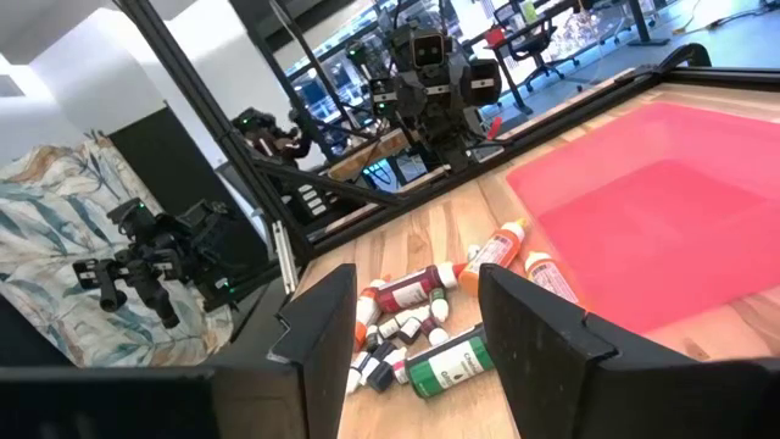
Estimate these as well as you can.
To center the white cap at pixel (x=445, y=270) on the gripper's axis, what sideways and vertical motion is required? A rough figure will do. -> You'd move 5 cm to the right and 16 cm down.
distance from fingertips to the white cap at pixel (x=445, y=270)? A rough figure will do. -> It measures 34 cm.
